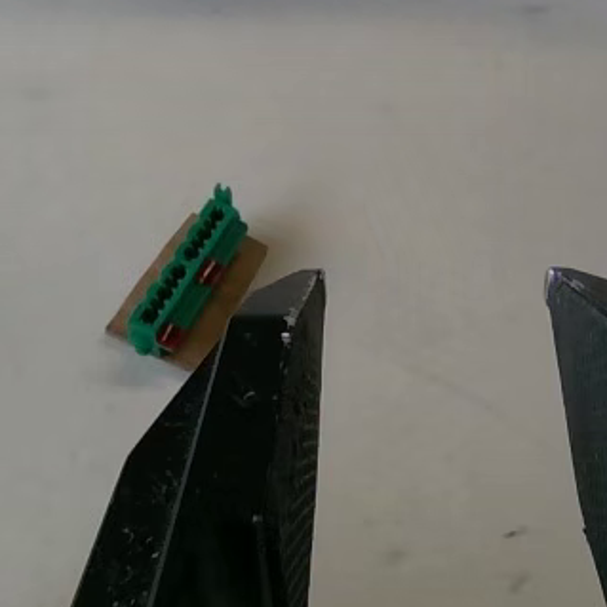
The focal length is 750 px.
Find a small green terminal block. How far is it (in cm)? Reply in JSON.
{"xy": [166, 314], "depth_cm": 18.2}
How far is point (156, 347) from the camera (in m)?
0.18
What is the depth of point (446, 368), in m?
0.19
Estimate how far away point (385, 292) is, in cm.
20.5
